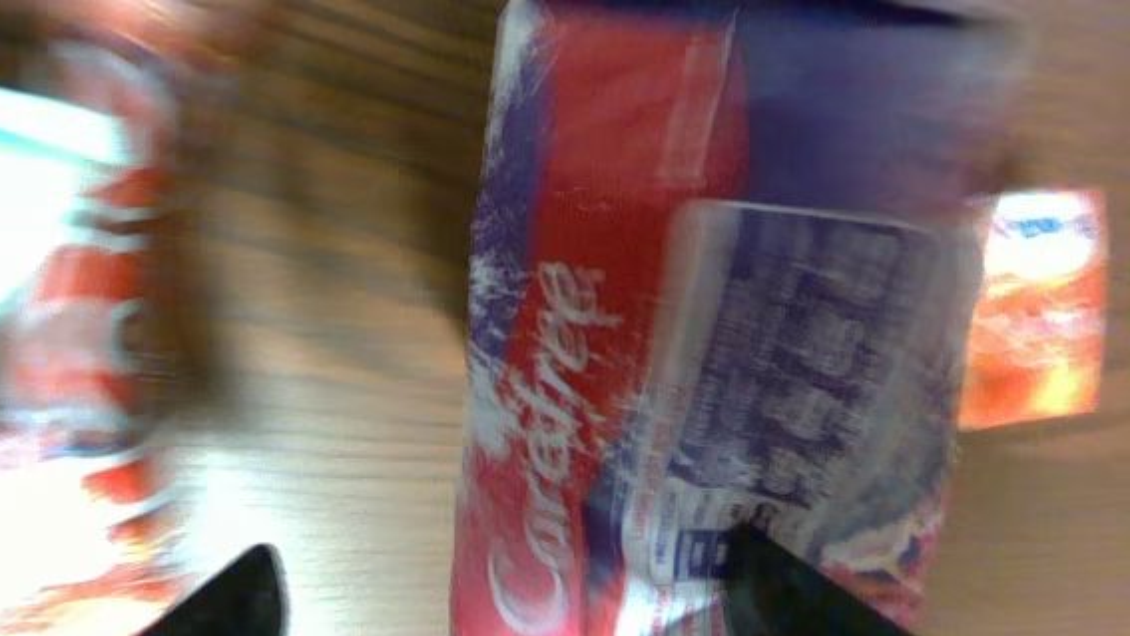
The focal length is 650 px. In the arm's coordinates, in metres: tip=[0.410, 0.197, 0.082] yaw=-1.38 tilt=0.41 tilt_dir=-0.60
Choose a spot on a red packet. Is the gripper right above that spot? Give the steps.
Red packet: at (1037, 341)
Spot straight below the gripper: (394, 434)
Gap right in the picture ≈ 0.204 m
Gap up in the picture ≈ 0.024 m
Picture right, in the arm's axes = (cos(yaw), sin(yaw)) = (cos(-1.38), sin(-1.38)) = (0.190, -0.982)
Picture up, in the arm's axes = (-sin(yaw), cos(yaw)) = (0.982, 0.190)
Move = gap right · picture right + gap up · picture up = 0.204 · (0.190, -0.982) + 0.024 · (0.982, 0.190) = (0.062, -0.196) m
Target = tip + move = (0.410, 0.197) + (0.062, -0.196) = (0.472, 0.001) m
Length of the move = √(0.062² + (-0.196)²) = 0.206 m
Lined up (within 0.02 m)? 0.206 ≥ 0.02, so no
